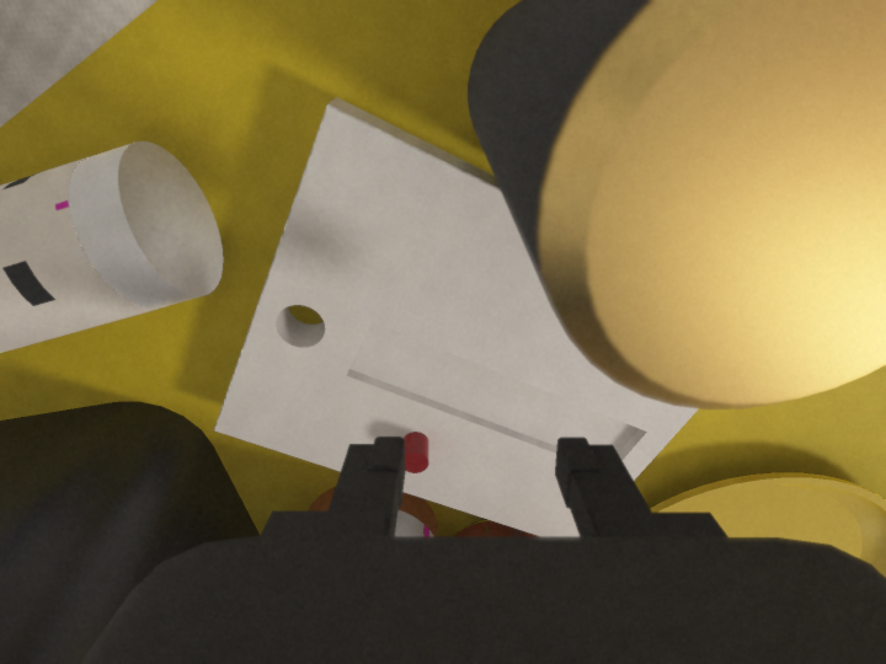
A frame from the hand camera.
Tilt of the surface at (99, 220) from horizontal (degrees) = 24
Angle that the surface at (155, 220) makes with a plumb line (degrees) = 0
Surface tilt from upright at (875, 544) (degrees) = 60
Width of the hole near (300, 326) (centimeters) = 1.8
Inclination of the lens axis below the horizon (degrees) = 60
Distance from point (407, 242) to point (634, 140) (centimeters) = 13.1
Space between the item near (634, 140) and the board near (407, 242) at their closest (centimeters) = 0.5
